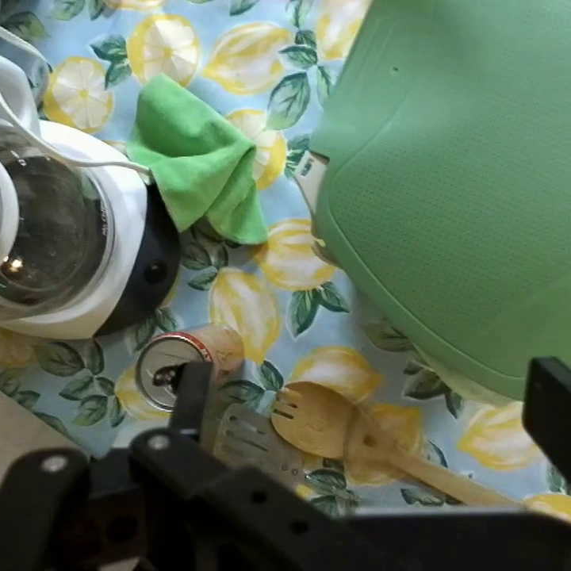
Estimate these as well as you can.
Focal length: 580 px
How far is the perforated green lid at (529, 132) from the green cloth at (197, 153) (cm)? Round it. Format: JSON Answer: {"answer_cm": 29}
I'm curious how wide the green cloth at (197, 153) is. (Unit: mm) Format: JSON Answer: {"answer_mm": 88}
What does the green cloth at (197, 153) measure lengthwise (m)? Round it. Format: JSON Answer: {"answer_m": 0.17}
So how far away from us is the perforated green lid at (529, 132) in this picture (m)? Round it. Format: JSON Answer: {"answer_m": 0.30}
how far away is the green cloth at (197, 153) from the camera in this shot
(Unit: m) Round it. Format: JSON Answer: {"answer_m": 0.51}
